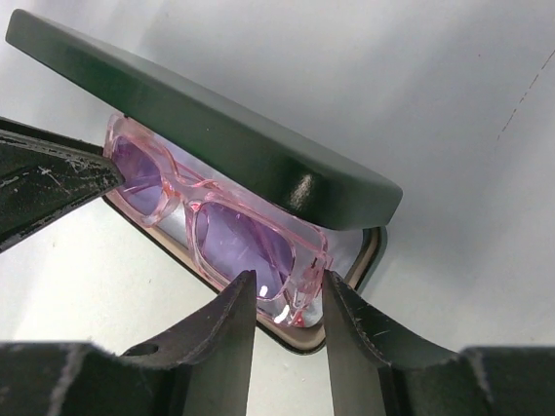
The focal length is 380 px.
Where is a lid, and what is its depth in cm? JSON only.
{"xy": [316, 184], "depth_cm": 8.9}
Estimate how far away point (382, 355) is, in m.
0.070
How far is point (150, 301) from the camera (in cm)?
22.2
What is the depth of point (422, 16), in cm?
15.8
